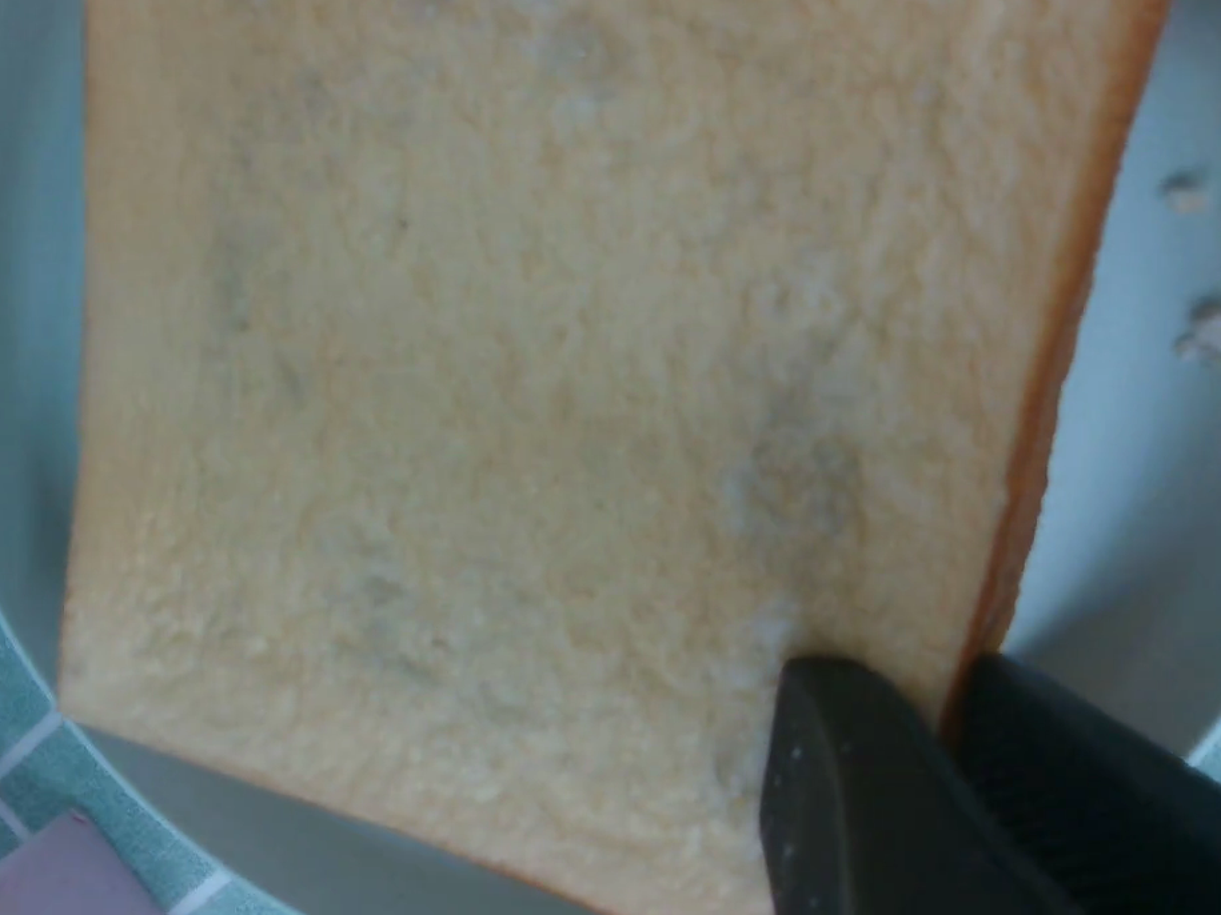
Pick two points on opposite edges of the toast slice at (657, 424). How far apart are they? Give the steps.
Real size: about 9.9 cm
Edge pixels: (83, 403), (1049, 440)
Apparent size = sqrt((1049 - 83)^2 + (440 - 403)^2) = 967 px
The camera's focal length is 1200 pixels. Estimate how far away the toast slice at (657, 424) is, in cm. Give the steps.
Distance = focal length * real size / apparent size = 1200 * 9.9 / 967 = 12.3 cm
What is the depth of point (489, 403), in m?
0.124
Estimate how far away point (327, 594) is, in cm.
13.4
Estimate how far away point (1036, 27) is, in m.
0.099
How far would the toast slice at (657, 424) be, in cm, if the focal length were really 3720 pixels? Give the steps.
Distance = focal length * real size / apparent size = 3720 * 9.9 / 967 = 38.1 cm
